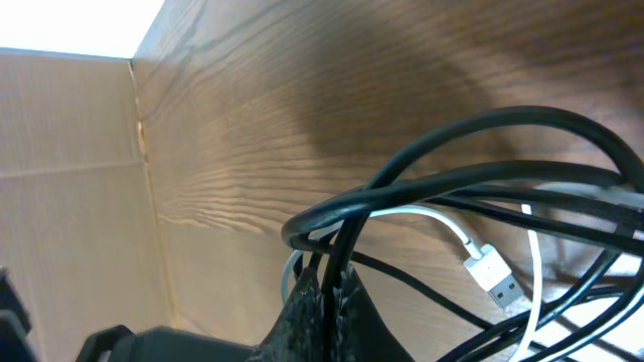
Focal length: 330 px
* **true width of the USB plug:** 1.7 centimeters.
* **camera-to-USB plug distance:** 17.2 centimeters.
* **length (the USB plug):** 2.6 centimeters.
